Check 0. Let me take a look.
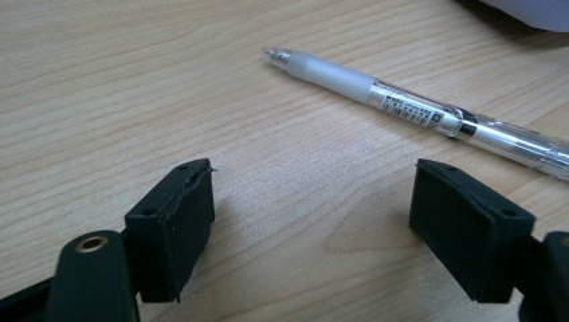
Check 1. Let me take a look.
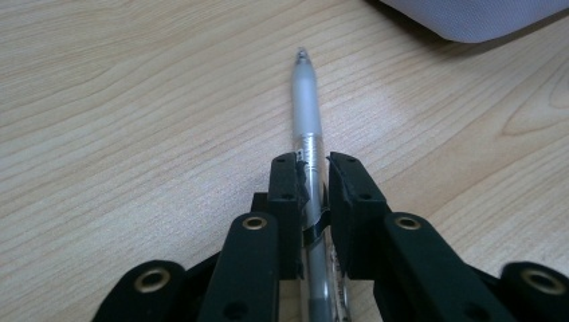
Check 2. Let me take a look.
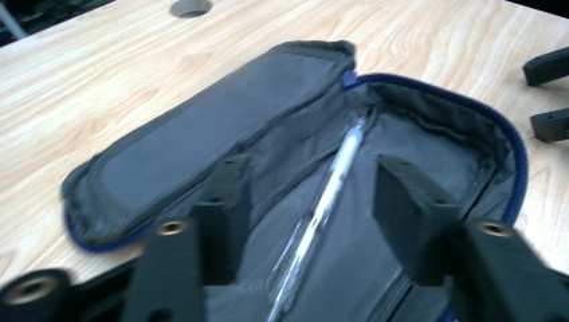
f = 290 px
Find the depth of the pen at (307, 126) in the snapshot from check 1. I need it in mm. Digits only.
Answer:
106
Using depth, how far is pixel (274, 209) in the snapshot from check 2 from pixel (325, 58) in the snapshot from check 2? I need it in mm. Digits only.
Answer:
119
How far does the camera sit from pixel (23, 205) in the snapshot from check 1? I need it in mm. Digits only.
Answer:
113
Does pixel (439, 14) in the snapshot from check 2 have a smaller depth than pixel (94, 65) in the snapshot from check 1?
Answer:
Nope
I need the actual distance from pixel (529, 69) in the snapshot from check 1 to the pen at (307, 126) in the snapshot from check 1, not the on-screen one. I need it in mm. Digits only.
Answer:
123
